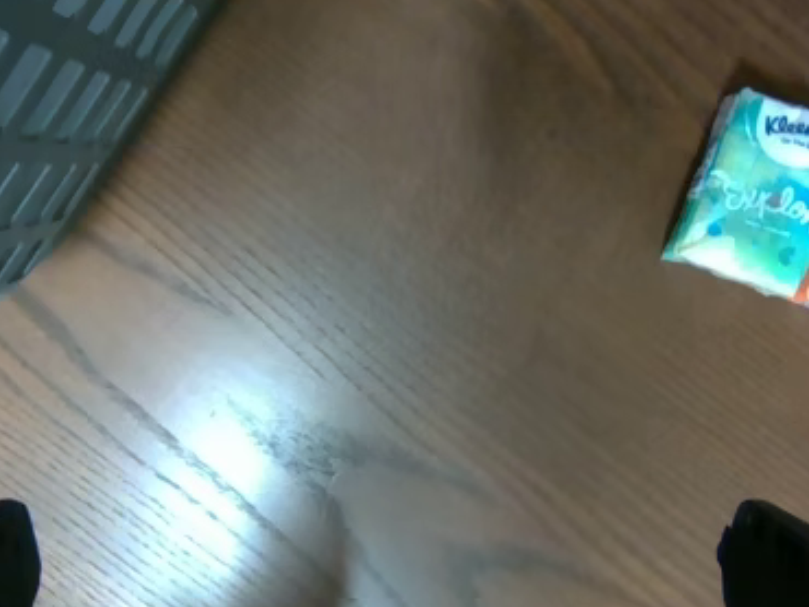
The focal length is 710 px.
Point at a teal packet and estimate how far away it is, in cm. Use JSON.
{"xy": [783, 151], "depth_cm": 28.1}
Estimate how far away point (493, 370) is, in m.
0.327
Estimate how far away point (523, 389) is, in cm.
32.8
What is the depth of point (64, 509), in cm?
34.4
